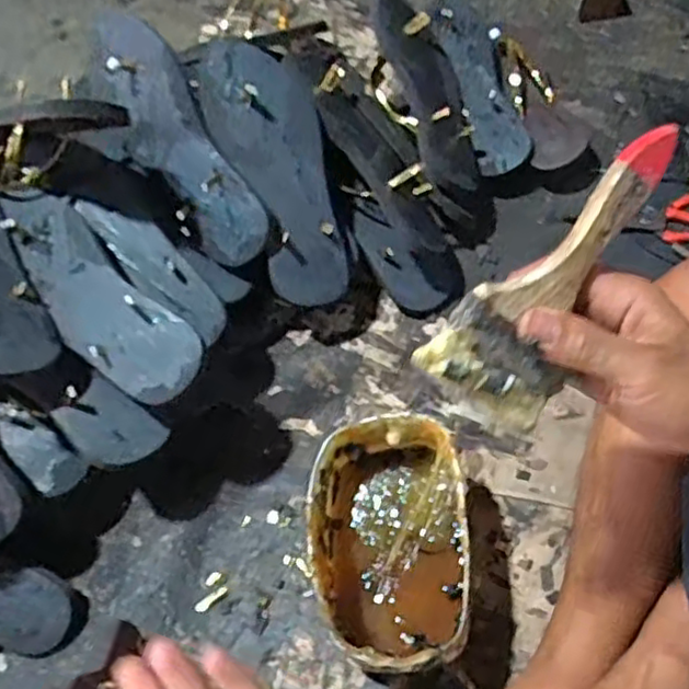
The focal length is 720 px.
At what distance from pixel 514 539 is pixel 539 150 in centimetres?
41.5

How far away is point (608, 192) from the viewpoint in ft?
1.11

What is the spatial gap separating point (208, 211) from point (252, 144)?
7.2 centimetres

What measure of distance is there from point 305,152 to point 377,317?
170 mm

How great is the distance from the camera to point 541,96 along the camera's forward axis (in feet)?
2.62

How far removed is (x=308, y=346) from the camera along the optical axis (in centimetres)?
74.8

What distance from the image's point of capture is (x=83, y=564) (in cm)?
70.3

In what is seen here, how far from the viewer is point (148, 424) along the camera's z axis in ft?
2.09

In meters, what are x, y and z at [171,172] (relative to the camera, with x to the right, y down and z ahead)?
(-0.142, -0.145, 0.707)

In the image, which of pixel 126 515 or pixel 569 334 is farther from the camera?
pixel 126 515

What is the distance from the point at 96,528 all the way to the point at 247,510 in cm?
13.6

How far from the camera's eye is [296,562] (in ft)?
2.16

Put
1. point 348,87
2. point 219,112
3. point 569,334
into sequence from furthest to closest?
point 348,87, point 219,112, point 569,334

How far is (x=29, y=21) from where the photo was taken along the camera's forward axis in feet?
3.51

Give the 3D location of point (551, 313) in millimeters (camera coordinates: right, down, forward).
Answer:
(101, -13, 335)

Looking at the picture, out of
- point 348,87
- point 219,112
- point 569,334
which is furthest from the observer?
point 348,87

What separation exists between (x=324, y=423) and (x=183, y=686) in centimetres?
35.2

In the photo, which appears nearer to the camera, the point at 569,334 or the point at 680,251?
the point at 569,334

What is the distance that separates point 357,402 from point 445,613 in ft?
0.76

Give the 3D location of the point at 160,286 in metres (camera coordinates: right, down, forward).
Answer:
(-0.147, -0.043, 0.674)

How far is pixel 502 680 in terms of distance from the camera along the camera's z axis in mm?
575

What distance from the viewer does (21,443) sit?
66.9cm

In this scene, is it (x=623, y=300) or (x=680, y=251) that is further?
(x=680, y=251)
